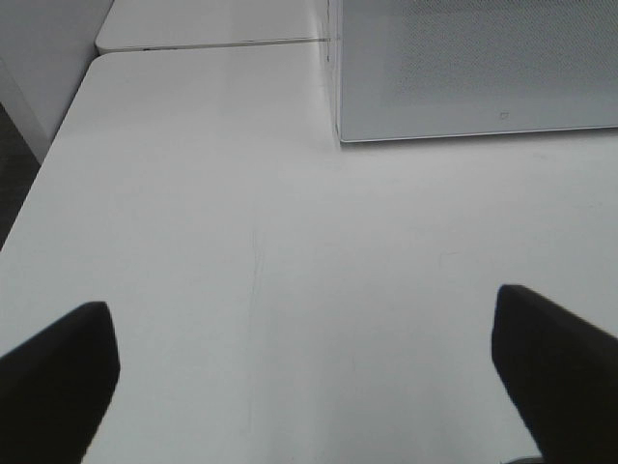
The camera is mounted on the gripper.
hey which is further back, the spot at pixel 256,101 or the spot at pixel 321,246 My answer is the spot at pixel 256,101.
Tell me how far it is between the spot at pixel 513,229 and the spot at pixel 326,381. Approximately 9.1 inches.
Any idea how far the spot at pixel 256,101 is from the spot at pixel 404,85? My estimate is 8.3 inches.
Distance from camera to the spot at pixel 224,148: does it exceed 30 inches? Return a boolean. false
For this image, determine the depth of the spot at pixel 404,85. That's 18.8 inches.
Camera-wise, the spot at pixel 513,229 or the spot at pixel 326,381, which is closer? That would be the spot at pixel 326,381.
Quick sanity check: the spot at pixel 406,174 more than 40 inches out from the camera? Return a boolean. false
